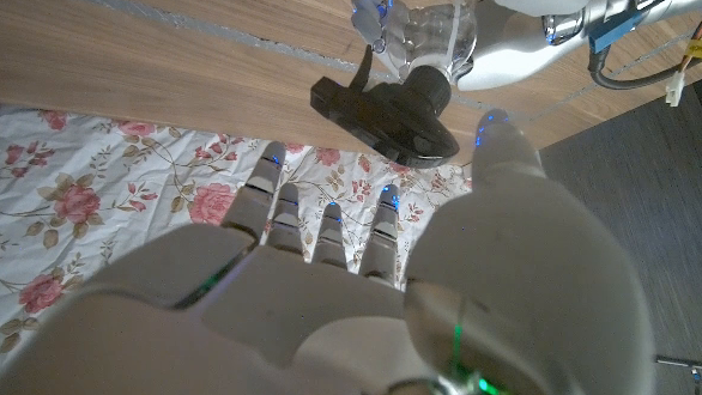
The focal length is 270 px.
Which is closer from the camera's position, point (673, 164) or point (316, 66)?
point (316, 66)

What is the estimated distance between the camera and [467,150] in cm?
75.1

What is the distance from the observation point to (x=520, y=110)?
1.887 ft

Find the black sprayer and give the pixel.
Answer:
[386, 109]

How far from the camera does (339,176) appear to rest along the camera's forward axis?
2.161 ft

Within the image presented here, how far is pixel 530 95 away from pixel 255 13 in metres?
0.516

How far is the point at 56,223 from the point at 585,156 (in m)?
2.270

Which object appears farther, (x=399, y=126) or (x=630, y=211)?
(x=630, y=211)

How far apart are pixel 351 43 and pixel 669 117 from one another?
1.895 metres

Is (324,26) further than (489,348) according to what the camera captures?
Yes

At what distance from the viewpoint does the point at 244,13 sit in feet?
1.087

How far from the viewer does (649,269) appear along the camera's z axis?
4.310 feet

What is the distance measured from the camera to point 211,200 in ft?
1.769

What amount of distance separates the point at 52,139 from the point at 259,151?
0.318 m

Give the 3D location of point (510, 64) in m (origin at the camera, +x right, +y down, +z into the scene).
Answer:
(0.129, -0.099, 0.209)

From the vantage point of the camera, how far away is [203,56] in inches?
15.26

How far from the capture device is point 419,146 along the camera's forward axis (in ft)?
0.519

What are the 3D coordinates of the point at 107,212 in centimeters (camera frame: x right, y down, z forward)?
(-40.7, 2.4, 47.4)
